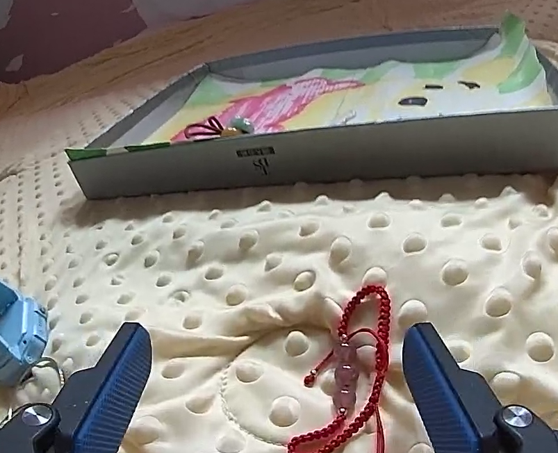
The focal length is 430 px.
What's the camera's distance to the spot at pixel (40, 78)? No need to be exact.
The depth is 1224 millimetres.

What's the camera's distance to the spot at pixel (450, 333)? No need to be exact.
The depth is 128 millimetres.

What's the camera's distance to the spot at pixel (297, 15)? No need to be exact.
The depth is 966 millimetres.

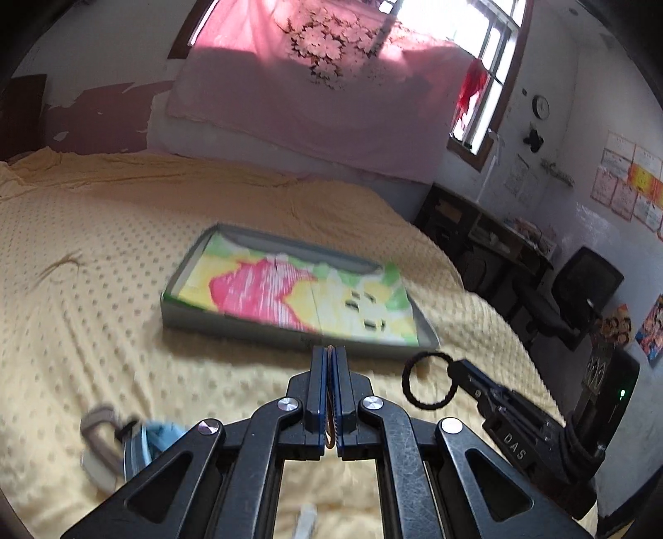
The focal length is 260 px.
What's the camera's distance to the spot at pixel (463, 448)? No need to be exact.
The depth is 49 millimetres.

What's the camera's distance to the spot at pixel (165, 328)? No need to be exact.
The depth is 229 millimetres.

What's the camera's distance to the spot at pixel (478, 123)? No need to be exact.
The depth is 1117 millimetres.

